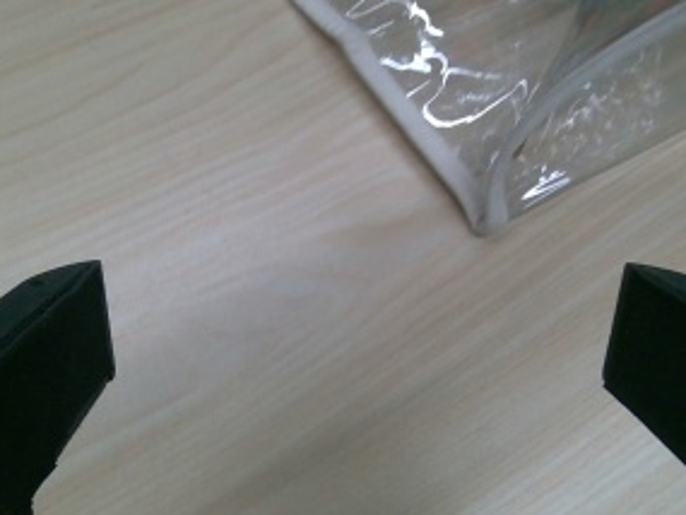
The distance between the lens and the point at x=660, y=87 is 23.5 cm.
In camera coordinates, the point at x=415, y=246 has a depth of 19.9 cm.
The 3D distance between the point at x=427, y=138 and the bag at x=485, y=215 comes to 4.1 cm.
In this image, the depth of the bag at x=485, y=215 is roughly 20.3 cm.
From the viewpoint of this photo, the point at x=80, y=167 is 20.8 cm away.
